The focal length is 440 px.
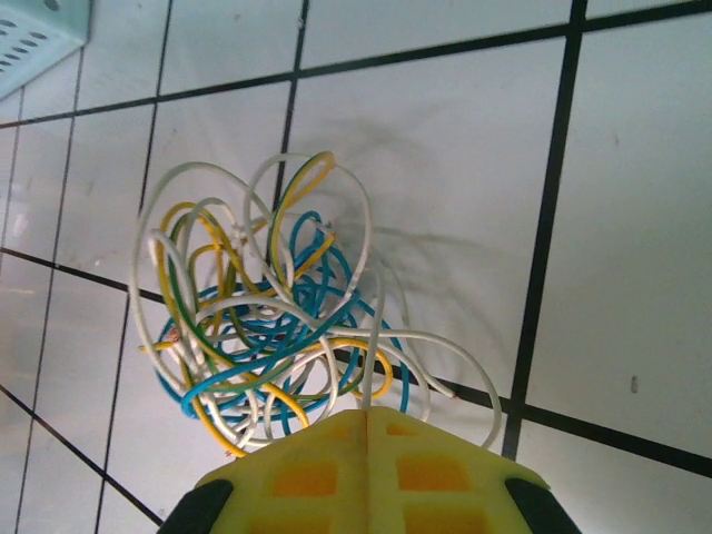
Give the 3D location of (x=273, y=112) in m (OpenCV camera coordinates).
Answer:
(-0.033, -0.064, 0.175)

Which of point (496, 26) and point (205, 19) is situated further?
point (205, 19)

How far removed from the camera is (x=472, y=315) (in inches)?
4.85

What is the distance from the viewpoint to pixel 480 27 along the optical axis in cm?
12.7

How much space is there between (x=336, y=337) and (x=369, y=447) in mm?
58

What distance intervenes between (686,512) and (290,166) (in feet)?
0.50

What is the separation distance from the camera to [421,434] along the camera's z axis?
7.7cm

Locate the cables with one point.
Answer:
(267, 334)

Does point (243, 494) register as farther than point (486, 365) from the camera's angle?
No

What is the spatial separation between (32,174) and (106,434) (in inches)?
8.18

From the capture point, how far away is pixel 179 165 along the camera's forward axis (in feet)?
0.69

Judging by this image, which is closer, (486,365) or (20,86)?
(486,365)

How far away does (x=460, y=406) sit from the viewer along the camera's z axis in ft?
0.41

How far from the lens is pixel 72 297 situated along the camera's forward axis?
0.878 feet

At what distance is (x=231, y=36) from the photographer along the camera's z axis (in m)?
0.19

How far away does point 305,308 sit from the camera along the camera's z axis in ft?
0.45

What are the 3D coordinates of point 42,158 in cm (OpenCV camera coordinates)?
(-22.3, -8.1, 31.0)
